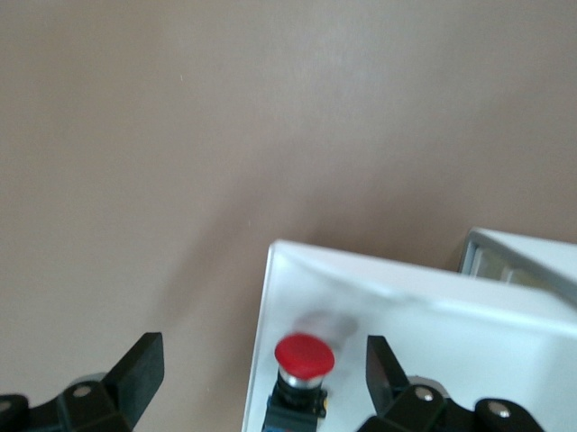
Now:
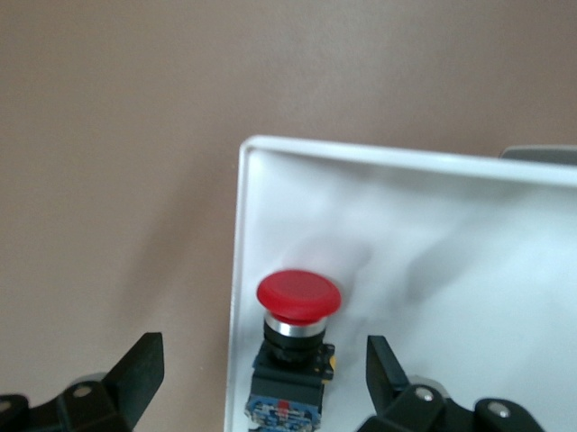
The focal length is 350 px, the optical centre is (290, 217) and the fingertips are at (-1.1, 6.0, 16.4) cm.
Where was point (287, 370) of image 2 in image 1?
[292, 409]
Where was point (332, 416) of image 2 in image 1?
out of view
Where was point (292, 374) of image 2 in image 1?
[296, 413]
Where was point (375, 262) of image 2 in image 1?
[361, 333]
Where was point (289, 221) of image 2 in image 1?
[301, 301]
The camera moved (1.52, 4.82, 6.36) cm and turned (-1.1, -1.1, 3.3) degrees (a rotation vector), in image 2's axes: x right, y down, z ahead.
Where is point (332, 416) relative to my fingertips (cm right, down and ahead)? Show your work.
In image 1: out of view, so can't triangulate
Estimated depth ≈ 19.4 cm
Right of the camera ≈ 2.3 cm
Down from the camera ≈ 11.2 cm
From the fingertips = (right, down, depth) − fingertips = (2.3, 11.2, 19.4) − (-1.1, 6.0, 16.4) = (3.4, 5.2, 3.0) cm
Would closing now pinch that exact spot? no
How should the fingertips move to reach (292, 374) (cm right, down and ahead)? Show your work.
In image 1: (296, 413)
Lens distortion: small
Corrected for the turn = (296, 413) rotated by (1.1, 1.1, -3.3) degrees = (314, 404)
Disparity in y = 404 − 374 = 30 px
Pixels from centre = 404 − 217 = 187 px
Depth = (focal length × move down − pixels from centre × move ahead) ÷ disparity = (350 × 4.82 − 187 × 6.36) ÷ 30 = (1687 − 1189.32) ÷ 30 = 497.68 ÷ 30 = 16.6 cm
Right of the camera = (x − centre x) × depth ÷ focal length = (292 − 290) × 16.6 ÷ 350 = 0.1 cm
Down from the camera = (y − centre y) × depth ÷ focal length = (374 − 217) × 16.6 ÷ 350 = 7.4 cm
From the fingertips = (right, down, depth) − fingertips = (0.1, 7.4, 16.6) − (-1.1, 6.0, 16.4) = (1.2, 1.4, 0.2) cm
Would closing now pinch that exact spot? maybe
